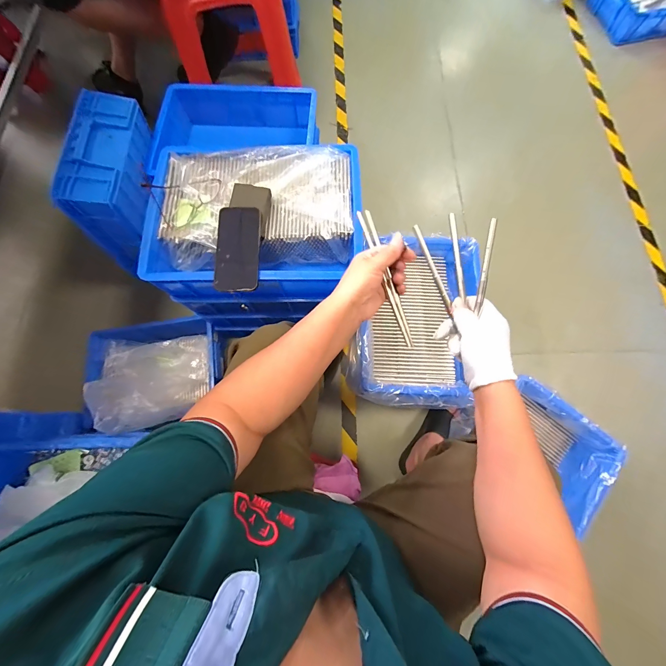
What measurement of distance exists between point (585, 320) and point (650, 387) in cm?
27.3

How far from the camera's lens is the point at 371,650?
17.3 cm

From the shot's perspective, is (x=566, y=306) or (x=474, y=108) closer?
(x=566, y=306)

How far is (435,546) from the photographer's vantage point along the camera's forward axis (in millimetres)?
384

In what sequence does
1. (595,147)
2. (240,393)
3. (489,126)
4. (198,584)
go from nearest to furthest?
(198,584), (240,393), (595,147), (489,126)

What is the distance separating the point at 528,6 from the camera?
1.251 meters

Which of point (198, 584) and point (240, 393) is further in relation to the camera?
point (240, 393)

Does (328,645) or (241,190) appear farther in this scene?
(241,190)

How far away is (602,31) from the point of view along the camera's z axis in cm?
119.1

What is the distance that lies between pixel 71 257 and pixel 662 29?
2.513m

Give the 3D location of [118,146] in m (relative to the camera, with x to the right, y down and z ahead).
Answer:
(-0.474, -0.413, 0.638)

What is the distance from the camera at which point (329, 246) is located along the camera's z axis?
584 mm

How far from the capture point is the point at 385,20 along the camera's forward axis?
1.284 m

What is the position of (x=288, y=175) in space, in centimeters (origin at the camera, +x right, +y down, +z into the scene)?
(-9.1, -32.5, 59.6)

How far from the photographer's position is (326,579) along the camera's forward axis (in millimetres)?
204

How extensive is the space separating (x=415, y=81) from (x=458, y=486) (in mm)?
1549

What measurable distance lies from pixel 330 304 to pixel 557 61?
1.667 metres

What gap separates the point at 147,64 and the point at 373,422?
1562 mm

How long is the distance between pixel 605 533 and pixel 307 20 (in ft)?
7.627

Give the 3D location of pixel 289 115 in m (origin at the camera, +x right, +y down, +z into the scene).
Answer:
(-0.125, -0.626, 0.830)

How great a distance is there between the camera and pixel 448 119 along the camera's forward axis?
1.187m

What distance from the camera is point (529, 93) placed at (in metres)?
1.175

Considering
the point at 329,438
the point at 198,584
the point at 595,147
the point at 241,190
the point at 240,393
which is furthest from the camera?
the point at 595,147
